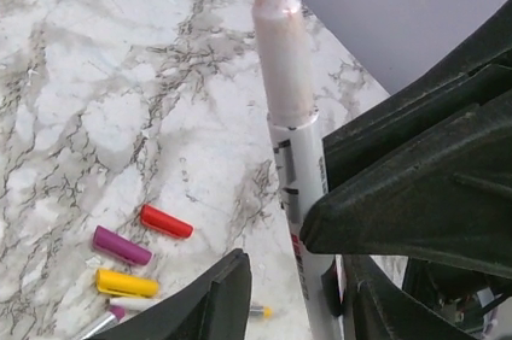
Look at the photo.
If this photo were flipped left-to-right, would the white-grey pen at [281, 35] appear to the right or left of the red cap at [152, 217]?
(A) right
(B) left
B
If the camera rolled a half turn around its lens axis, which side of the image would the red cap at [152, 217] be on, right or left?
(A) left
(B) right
B
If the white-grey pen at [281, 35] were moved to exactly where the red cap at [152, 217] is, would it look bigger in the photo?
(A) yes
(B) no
B
